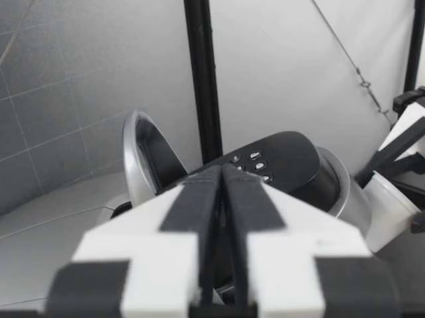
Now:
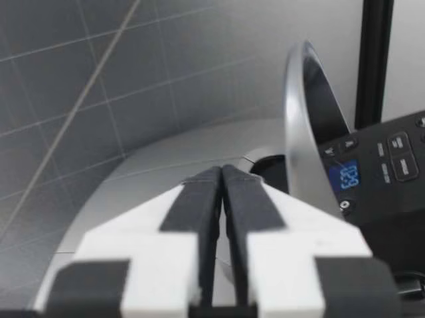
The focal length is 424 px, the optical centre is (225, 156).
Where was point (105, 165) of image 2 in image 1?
out of view
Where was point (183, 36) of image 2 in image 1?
[36, 108]
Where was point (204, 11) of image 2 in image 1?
[53, 86]
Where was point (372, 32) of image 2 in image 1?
[201, 92]
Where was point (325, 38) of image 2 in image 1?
[163, 100]
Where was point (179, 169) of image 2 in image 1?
[45, 225]
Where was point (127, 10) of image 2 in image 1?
out of view
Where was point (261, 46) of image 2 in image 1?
[109, 110]
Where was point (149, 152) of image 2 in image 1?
[13, 216]
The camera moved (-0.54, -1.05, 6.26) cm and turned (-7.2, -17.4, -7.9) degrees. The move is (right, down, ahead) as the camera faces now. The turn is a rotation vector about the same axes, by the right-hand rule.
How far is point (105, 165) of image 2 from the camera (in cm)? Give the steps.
In image 1: out of view, so can't triangulate
Estimated depth: about 34.7 cm
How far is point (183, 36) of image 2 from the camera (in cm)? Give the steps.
In image 1: (36, 108)
Lens distortion: small
With the camera's turn undone = (36, 108) rotated by (7.2, 17.4, 7.9) degrees = (184, 43)
Disparity in y = 43 - 36 = 7 px, too small to triangulate
Estimated depth: about 32.5 cm
